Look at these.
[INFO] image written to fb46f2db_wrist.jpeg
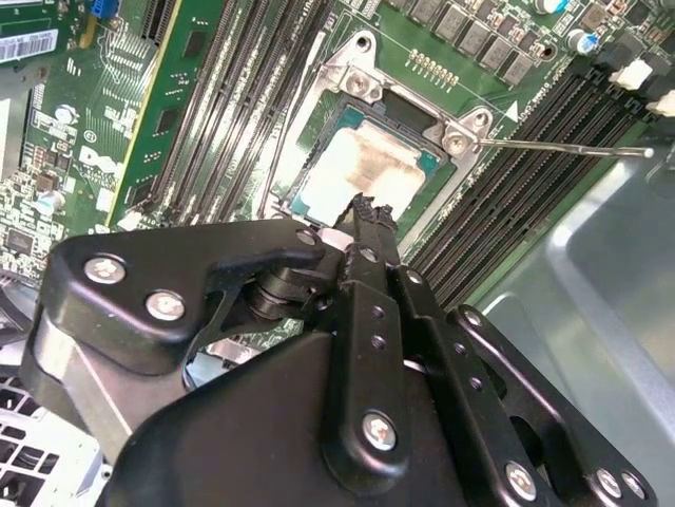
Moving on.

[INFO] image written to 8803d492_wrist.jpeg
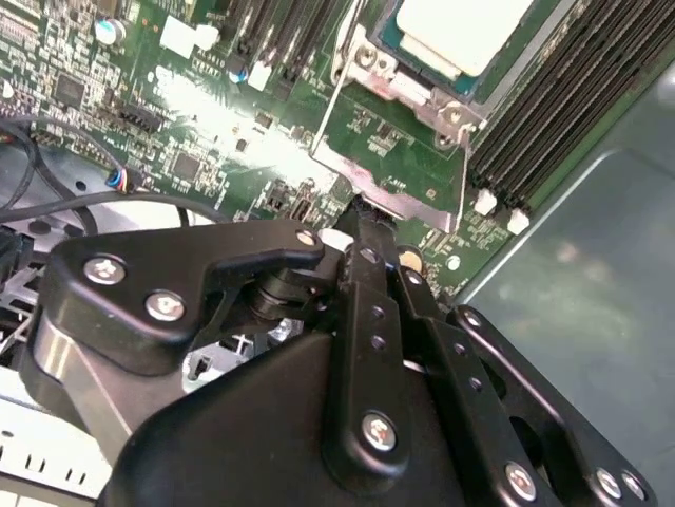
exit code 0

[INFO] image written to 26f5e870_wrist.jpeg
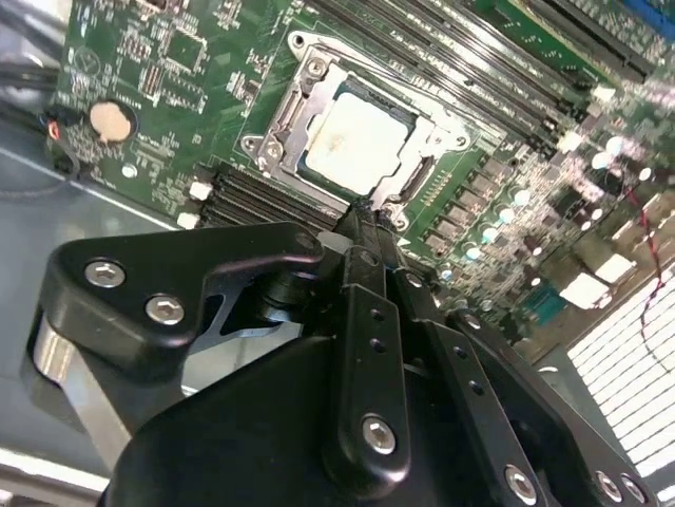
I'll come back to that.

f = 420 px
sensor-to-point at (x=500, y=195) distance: 9.1 inches
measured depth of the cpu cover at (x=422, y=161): 8.6 inches
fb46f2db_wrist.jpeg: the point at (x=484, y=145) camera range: 6.9 inches
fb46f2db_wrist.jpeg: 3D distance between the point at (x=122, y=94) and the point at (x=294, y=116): 2.7 inches
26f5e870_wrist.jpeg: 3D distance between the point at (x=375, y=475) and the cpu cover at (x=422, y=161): 7.2 inches
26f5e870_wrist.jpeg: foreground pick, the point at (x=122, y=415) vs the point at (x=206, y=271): the point at (x=122, y=415)
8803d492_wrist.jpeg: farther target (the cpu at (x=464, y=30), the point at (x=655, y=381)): the point at (x=655, y=381)
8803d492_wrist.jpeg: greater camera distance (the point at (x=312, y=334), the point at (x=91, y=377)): the point at (x=312, y=334)
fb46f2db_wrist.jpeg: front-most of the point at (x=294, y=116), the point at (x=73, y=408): the point at (x=73, y=408)
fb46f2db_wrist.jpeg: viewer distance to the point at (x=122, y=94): 6.5 inches
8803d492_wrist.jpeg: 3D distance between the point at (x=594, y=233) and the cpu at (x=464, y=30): 4.2 inches
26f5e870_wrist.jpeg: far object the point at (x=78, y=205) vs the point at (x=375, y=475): the point at (x=78, y=205)
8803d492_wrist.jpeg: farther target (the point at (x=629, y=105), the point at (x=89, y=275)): the point at (x=629, y=105)
